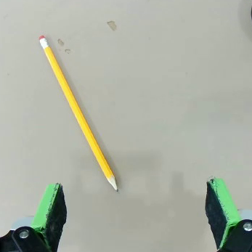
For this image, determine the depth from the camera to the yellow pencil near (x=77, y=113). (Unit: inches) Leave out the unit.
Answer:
10.0
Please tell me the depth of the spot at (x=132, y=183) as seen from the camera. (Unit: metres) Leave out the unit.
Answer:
0.248
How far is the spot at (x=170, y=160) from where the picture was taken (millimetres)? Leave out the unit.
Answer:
244
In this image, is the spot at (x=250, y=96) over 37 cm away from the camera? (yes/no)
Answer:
No
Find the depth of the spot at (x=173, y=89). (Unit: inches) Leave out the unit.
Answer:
9.8
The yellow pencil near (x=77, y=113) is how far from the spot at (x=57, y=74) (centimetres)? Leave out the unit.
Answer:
4.6
